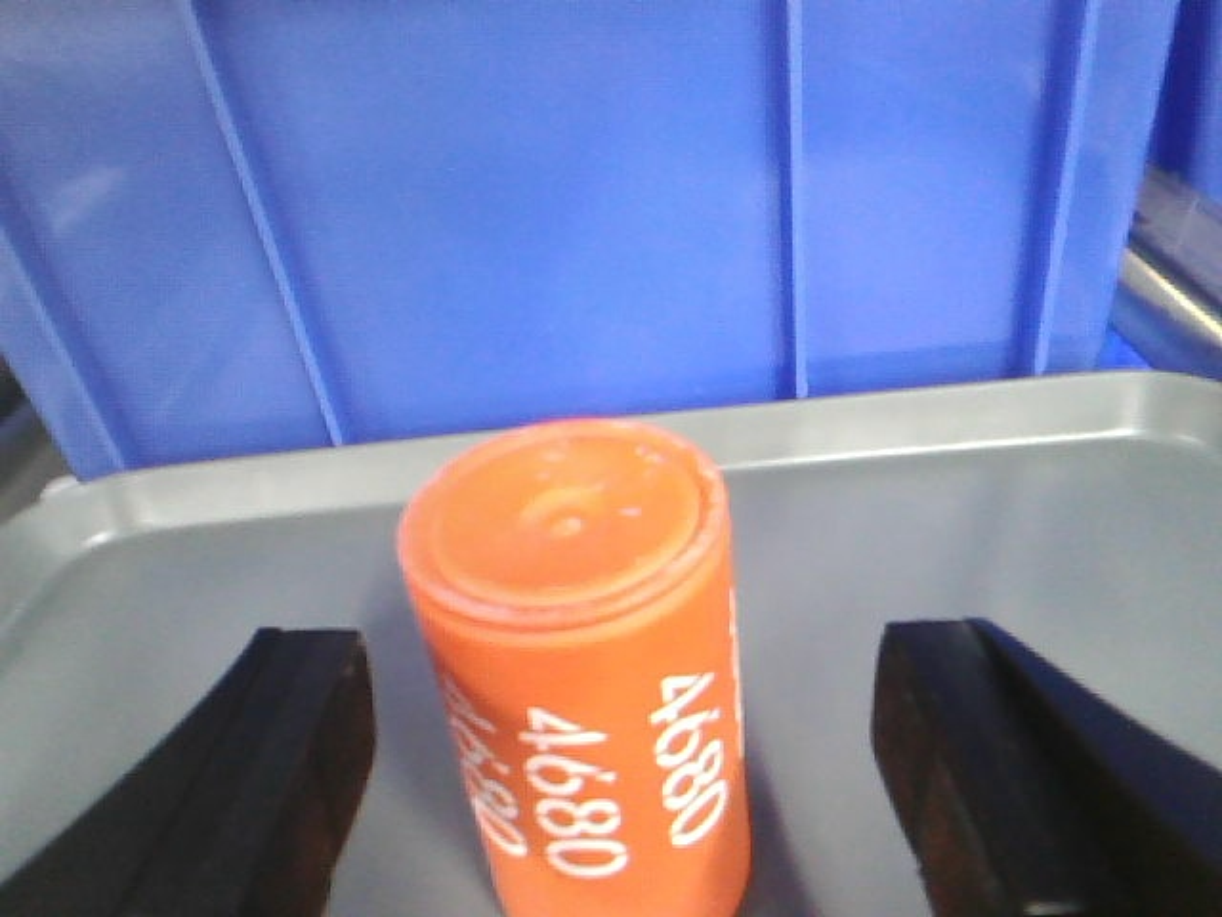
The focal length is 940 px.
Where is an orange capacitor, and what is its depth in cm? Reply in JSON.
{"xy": [575, 652], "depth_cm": 11.3}
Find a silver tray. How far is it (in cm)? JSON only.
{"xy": [957, 495], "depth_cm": 25.4}
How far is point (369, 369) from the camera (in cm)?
27.9
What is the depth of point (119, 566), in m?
0.272
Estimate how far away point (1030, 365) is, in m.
0.274
